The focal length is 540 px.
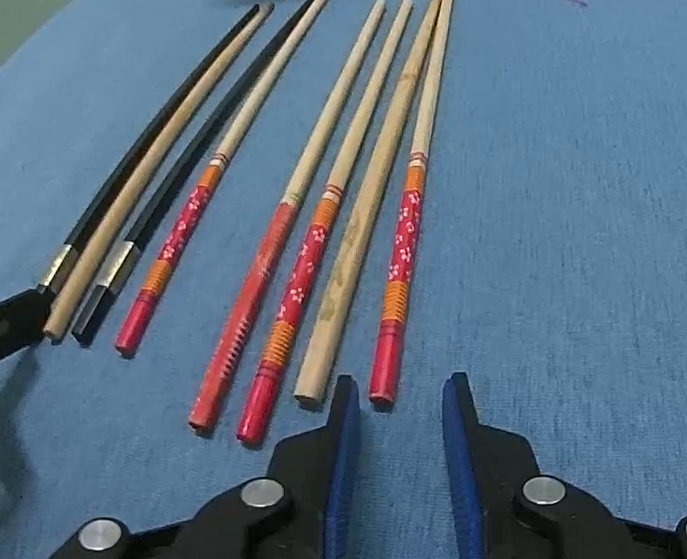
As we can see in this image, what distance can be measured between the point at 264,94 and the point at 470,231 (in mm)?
125

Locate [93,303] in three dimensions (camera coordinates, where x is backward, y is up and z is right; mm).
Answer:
(-172, -9, -87)

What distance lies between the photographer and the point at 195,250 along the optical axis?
183mm

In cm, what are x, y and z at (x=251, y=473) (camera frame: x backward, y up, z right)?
(-12.9, -4.9, -2.4)

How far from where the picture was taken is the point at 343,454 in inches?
3.79

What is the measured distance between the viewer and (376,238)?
0.545 feet

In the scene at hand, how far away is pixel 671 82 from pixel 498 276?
126 mm

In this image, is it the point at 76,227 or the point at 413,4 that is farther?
the point at 413,4

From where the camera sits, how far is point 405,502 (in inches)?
4.56

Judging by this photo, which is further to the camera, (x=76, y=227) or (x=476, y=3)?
(x=476, y=3)

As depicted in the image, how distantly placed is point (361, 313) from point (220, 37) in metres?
0.22

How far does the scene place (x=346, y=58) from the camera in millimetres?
238

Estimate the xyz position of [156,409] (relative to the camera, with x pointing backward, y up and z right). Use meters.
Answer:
(-0.147, -0.038, -0.055)

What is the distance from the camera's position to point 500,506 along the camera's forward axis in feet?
0.25

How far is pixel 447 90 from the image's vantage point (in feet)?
0.67

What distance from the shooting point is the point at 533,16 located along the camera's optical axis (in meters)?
0.23

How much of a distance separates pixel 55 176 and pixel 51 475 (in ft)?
0.53

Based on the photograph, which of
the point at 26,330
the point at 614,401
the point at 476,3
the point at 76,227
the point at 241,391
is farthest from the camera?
the point at 476,3

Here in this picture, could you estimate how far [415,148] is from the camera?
0.18 m

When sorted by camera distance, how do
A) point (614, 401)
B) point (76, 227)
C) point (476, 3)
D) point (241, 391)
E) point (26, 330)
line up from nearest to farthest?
point (614, 401) < point (241, 391) < point (26, 330) < point (76, 227) < point (476, 3)

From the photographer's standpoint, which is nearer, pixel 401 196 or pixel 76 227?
pixel 401 196

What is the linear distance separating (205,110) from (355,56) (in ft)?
0.25

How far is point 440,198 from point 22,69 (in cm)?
40.8
